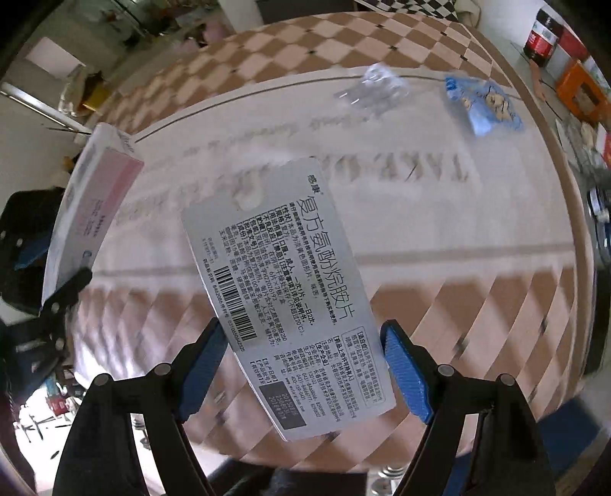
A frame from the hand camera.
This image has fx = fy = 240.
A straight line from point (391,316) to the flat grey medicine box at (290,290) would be 0.164m long.
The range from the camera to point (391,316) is 0.234m.
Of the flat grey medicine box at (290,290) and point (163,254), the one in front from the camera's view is the flat grey medicine box at (290,290).
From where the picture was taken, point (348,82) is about 0.280m away.
